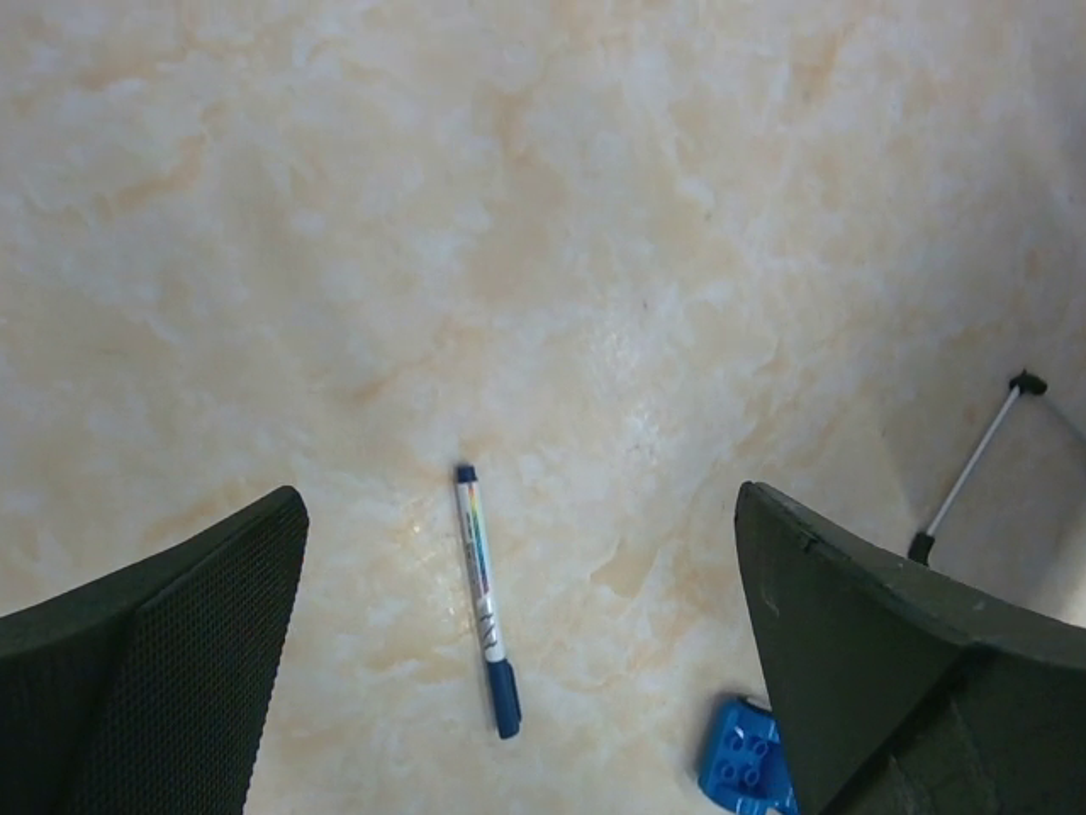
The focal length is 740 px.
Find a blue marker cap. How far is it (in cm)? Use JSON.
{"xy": [501, 671], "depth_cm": 37.5}
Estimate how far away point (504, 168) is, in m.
0.374
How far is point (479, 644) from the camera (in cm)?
37.8
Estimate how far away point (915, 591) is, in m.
0.094
